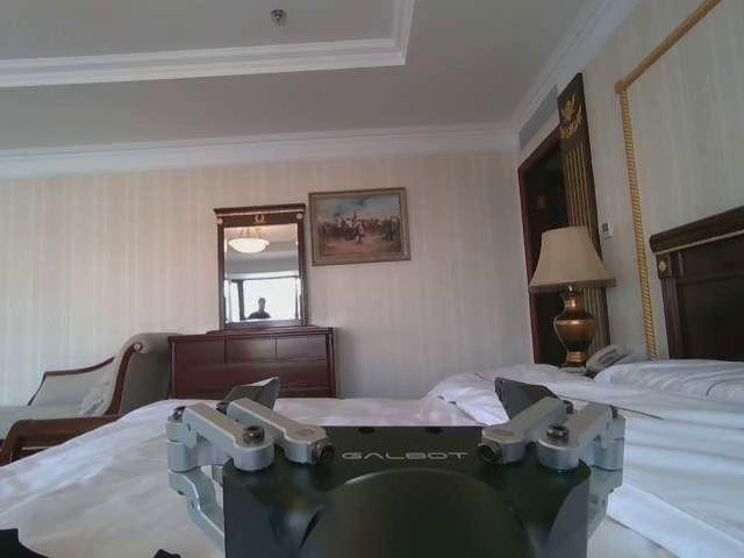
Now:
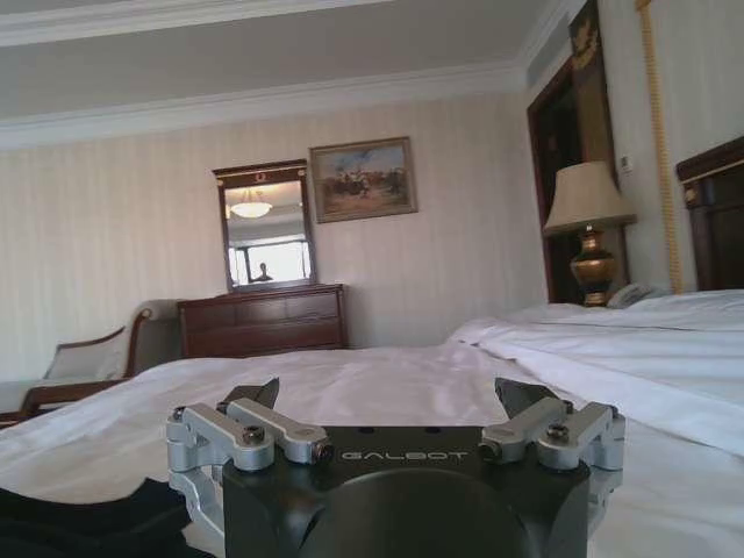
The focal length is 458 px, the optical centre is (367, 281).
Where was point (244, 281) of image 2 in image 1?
[237, 318]
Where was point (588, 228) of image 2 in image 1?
[570, 289]
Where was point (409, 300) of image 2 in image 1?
[398, 346]
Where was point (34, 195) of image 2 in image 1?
[37, 223]
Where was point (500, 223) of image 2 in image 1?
[489, 275]
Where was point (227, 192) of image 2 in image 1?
[226, 230]
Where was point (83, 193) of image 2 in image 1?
[85, 224]
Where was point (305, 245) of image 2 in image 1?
[299, 283]
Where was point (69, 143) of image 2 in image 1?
[76, 175]
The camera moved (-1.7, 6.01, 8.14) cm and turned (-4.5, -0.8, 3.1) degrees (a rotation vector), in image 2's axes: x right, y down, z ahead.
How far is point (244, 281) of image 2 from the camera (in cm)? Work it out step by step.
In image 1: (237, 318)
Lens distortion: small
Without the rotation = (237, 318) rotated by (4.5, 0.8, -3.1) degrees = (246, 289)
Shift in y = 289 - 281 = 8 px, too small to triangulate
Depth ≈ 350.4 cm
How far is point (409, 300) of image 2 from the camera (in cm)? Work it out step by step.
In image 1: (398, 346)
Lens distortion: small
Without the rotation = (398, 346) rotated by (4.5, 0.8, -3.1) degrees = (407, 308)
Shift in y = 308 - 300 = 8 px, too small to triangulate
Depth ≈ 352.6 cm
